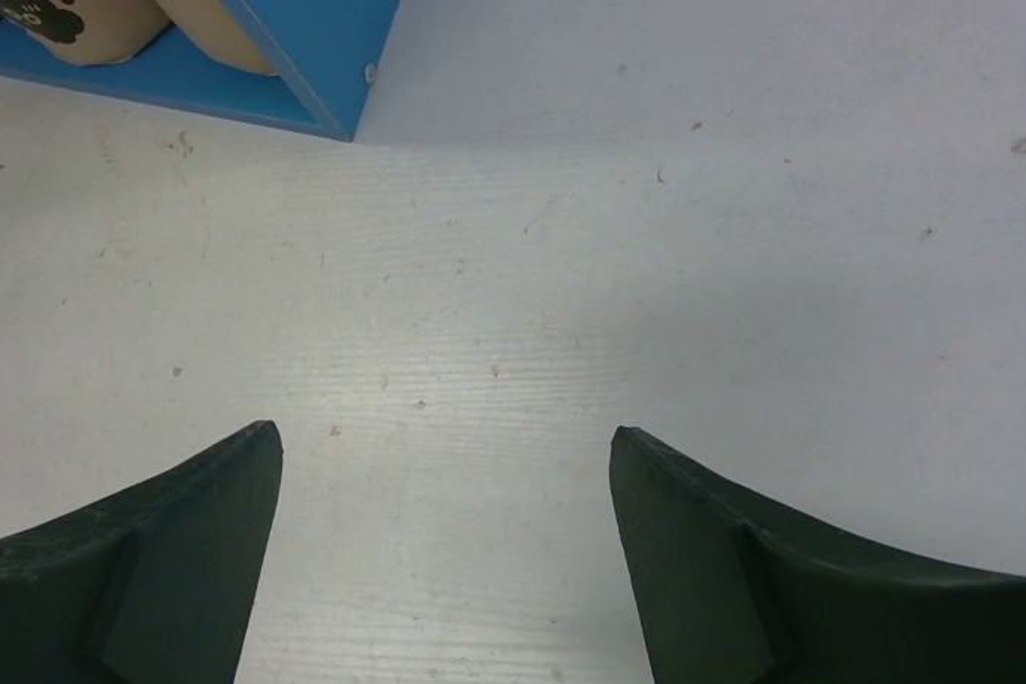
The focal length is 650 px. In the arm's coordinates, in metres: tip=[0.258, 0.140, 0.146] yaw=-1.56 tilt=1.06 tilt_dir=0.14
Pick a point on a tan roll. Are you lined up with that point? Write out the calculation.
Tan roll: at (94, 30)
Going straight down, the gripper lands at: (521, 453)
Gap right in the image ≈ -0.211 m
Gap up in the image ≈ 0.215 m
Image right, in the arm's axes = (cos(yaw), sin(yaw)) = (cos(-1.56), sin(-1.56)) = (0.011, -1.000)
Image up, in the arm's axes = (-sin(yaw), cos(yaw)) = (1.000, 0.011)
Move = gap right × image right + gap up × image up = -0.211 × (0.011, -1.000) + 0.215 × (1.000, 0.011) = (0.213, 0.213) m
New position = tip + move = (0.258, 0.140) + (0.213, 0.213) = (0.471, 0.353) m
Distance to move = √(0.213² + 0.213²) = 0.301 m
Lined up (within 0.02 m)? 0.301 ≥ 0.02, so no
